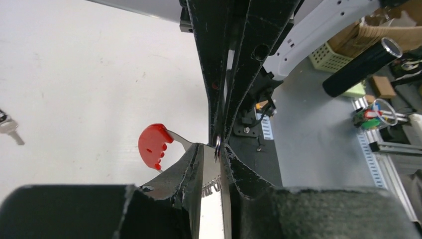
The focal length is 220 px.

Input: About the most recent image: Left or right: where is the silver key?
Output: left
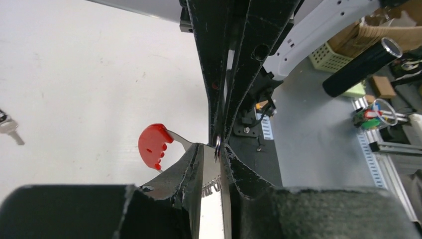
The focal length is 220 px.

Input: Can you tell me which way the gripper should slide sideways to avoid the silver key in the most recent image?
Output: right
